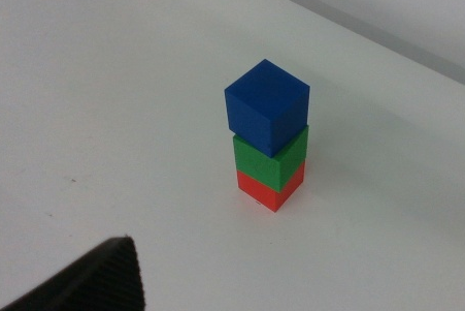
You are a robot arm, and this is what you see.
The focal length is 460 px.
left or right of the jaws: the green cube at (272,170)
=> Left
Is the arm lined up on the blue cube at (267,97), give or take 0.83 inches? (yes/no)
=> No
